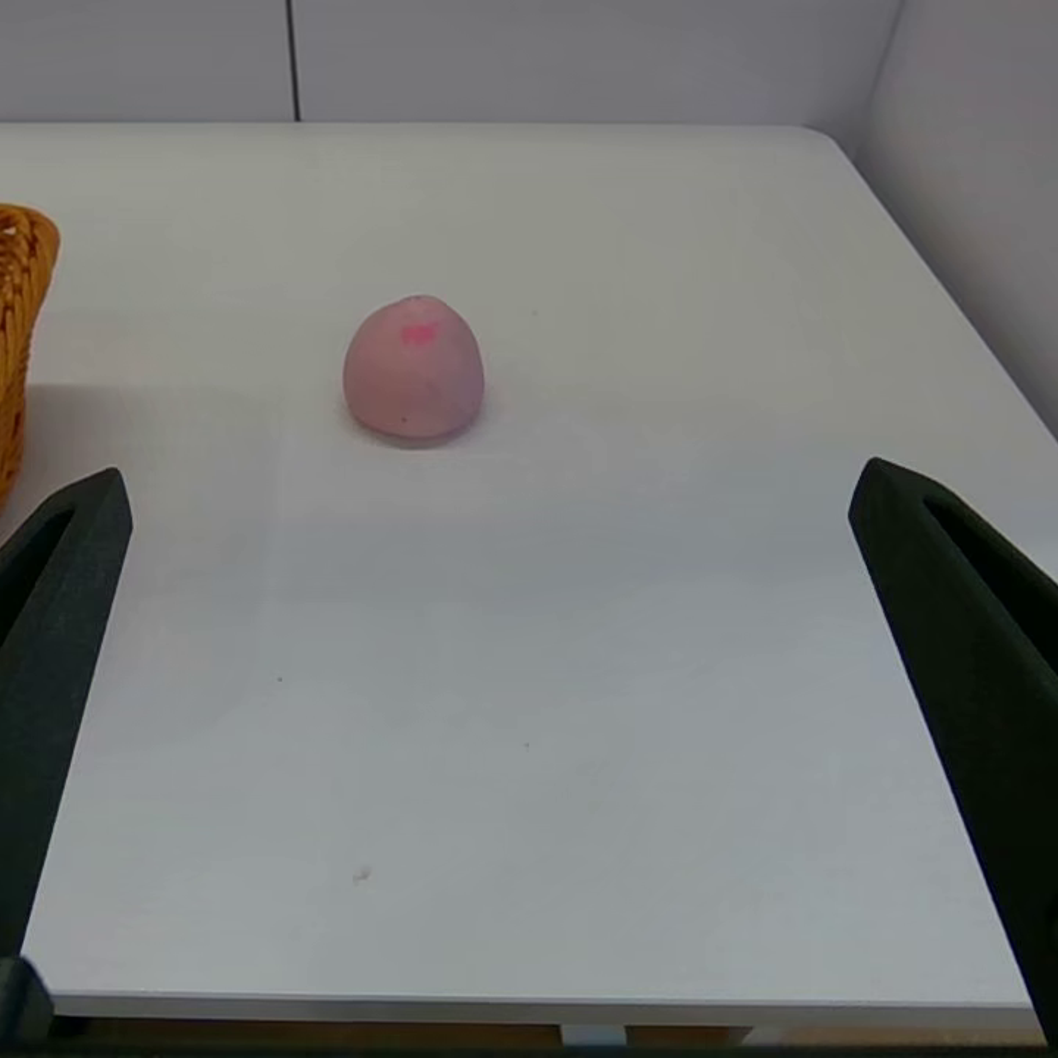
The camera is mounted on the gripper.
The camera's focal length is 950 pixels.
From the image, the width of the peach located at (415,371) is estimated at 2.3 inches.
